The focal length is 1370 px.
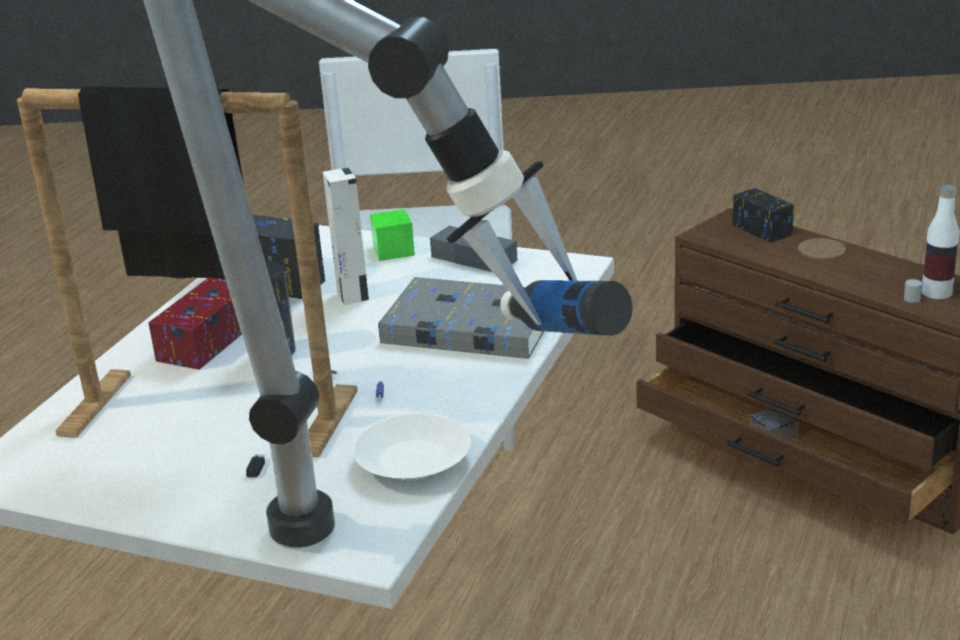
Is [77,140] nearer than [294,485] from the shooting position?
No

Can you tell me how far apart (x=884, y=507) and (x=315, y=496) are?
1.570 meters

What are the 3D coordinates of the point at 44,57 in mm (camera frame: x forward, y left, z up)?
(5425, 1722, 1038)

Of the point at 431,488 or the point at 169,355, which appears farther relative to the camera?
the point at 169,355

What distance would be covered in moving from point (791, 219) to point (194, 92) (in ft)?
6.542

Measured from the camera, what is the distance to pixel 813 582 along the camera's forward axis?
2756 mm

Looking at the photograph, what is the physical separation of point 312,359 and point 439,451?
19.8 centimetres

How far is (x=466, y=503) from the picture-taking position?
306.5cm

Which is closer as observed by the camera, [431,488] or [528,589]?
[431,488]

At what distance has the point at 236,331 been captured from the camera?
6.549 ft

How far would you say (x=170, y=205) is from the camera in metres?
1.659

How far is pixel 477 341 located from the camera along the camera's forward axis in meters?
1.911

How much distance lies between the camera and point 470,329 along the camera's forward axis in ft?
6.288

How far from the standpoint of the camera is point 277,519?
1540 millimetres

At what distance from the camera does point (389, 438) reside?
172.3 cm

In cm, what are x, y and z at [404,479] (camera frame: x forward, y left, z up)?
(164.4, 9.0, -19.1)

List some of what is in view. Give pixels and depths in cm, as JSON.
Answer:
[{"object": "bottle", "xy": [574, 306], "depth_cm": 128.6}, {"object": "plug", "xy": [255, 465], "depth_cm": 168.6}]

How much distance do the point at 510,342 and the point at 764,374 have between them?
1203 mm
